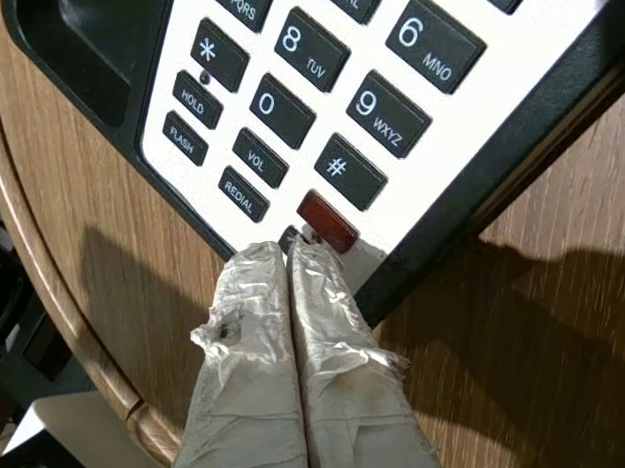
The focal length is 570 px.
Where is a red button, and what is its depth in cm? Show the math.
Pixel: (336, 231)
Opposite edges: (303, 200), (351, 246)
Size in the image = √((351 − 303)² + (246 − 200)²) = 66 px
Actual size ≈ 1.5 cm
Distance = focal length × actual size / size in the image = 570 × 1.5 / 66 = 13.0 cm
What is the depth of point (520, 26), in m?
0.083
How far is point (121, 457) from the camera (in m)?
0.295
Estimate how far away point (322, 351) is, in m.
0.094
